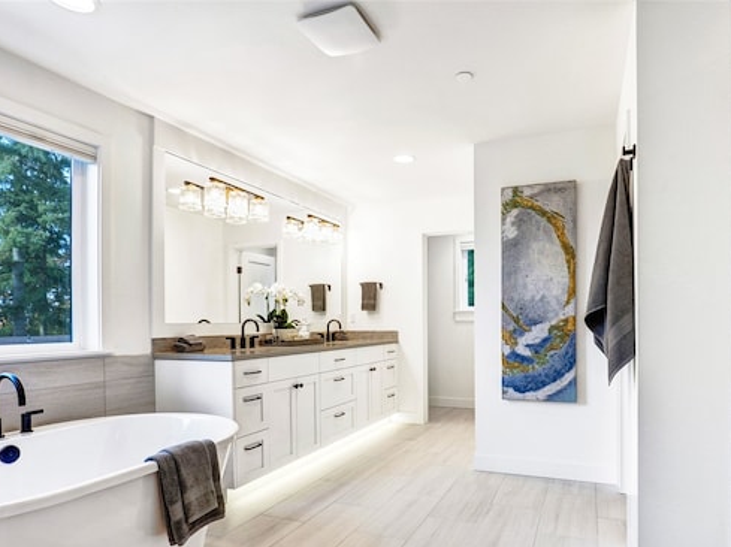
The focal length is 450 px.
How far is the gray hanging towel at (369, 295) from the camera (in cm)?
494.1
